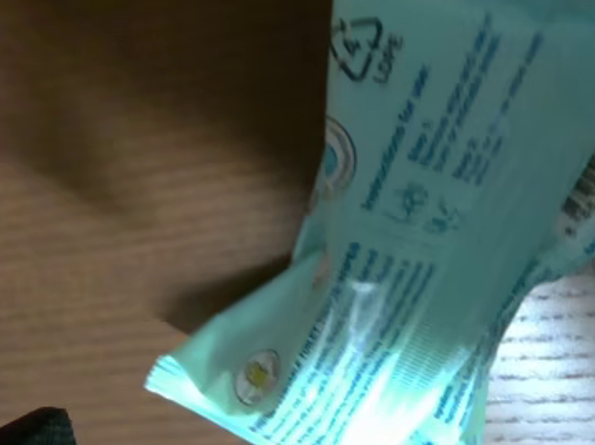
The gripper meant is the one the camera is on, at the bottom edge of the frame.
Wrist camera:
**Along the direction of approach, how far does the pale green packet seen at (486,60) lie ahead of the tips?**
0.015 m

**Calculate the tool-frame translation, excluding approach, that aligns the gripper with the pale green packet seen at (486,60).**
0.024 m right, then 0.062 m up

